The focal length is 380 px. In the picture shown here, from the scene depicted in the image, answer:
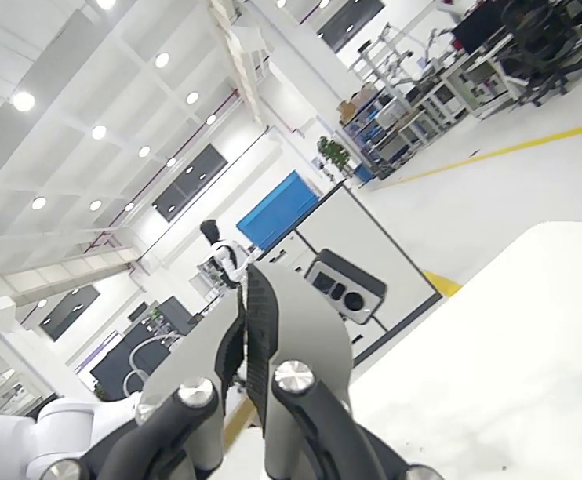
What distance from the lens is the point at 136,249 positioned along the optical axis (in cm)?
679.4

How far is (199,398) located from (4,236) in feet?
19.861

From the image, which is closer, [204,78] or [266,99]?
[204,78]

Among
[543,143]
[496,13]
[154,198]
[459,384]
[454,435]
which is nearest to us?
[454,435]

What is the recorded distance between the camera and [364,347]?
245.5cm

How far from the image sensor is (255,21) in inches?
209.11

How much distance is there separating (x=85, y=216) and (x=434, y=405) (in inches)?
268.82

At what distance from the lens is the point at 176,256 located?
21.289ft

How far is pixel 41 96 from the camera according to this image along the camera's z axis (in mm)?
3706

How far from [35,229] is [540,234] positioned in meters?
6.290

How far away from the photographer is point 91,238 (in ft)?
21.704

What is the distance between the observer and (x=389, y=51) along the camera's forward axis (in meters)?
6.628

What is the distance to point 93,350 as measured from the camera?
6025mm

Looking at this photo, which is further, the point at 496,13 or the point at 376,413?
the point at 496,13

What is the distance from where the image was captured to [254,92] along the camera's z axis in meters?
6.514

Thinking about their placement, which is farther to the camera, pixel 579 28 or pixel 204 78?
pixel 204 78

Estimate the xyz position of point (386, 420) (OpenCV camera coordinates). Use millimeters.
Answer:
(131, 236, 494)

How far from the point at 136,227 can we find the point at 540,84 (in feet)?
20.033

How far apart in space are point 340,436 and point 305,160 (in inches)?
276.94

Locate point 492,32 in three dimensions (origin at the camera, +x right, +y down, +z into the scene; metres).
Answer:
(2.332, -2.401, 4.921)

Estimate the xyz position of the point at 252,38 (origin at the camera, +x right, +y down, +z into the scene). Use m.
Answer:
(-0.496, -2.680, 5.255)

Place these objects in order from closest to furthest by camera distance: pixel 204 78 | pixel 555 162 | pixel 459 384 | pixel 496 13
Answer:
pixel 459 384
pixel 555 162
pixel 496 13
pixel 204 78

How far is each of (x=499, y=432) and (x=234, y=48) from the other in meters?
6.150
